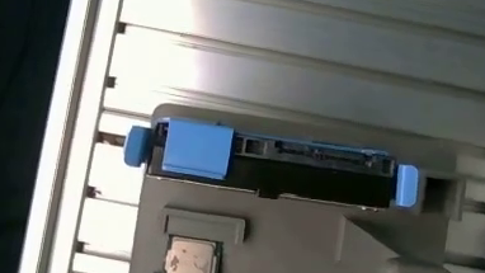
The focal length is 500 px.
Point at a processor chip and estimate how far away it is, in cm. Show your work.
Pixel: (192, 260)
Edges: (165, 260), (216, 267)
Size in the image = sqrt((216 - 165)^2 + (267 - 260)^2) = 51 px
Physical size ≈ 3.5 cm
Distance from the camera = focal length * physical size / size in the image = 500 * 3.5 / 51 = 34.3 cm
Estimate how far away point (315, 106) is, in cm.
36.2
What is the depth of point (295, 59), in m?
0.36
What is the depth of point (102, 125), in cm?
36.0
